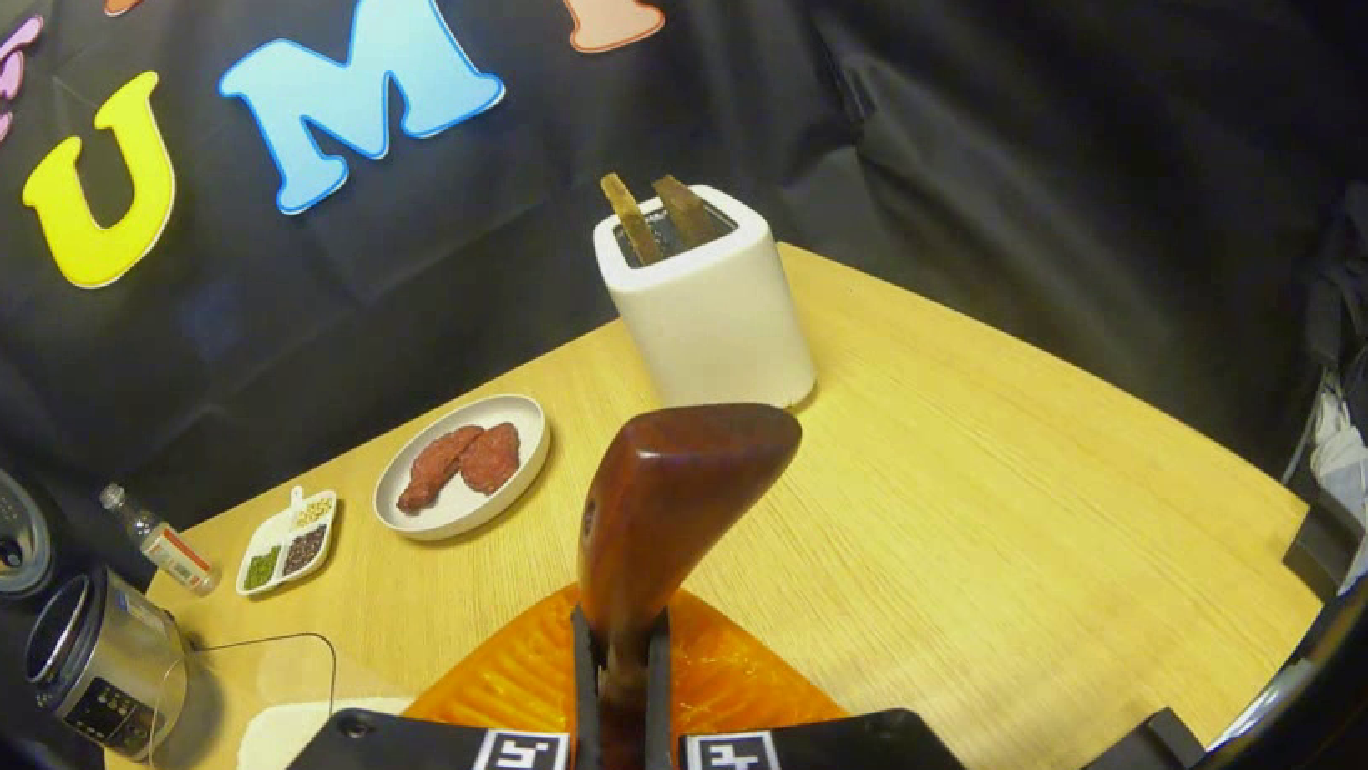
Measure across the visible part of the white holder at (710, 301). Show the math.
Real size ≈ 11.7 cm
Opposite edges: (631, 338), (787, 279)
Size in pixels = sqrt((787 - 631)^2 + (338 - 279)^2) = 167 px
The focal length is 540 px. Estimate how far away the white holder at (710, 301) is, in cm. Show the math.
Distance from the camera = focal length * real size / size in pixels = 540 * 11.7 / 167 = 37.8 cm
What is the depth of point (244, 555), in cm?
53.1
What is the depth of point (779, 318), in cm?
36.5
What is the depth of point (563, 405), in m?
0.569
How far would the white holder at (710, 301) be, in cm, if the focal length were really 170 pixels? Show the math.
Distance from the camera = focal length * real size / size in pixels = 170 * 11.7 / 167 = 11.9 cm
